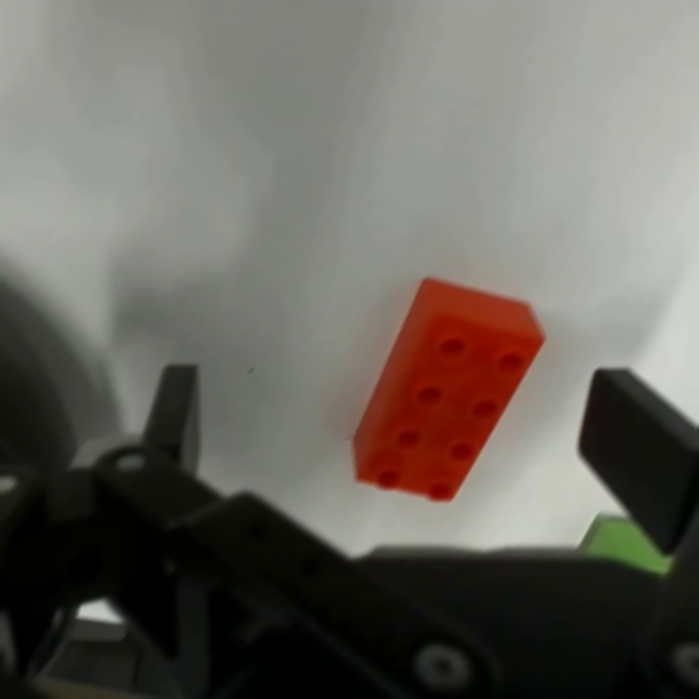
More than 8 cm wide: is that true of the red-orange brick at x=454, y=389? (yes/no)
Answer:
no
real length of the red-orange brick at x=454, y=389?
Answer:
approx. 6.4 cm
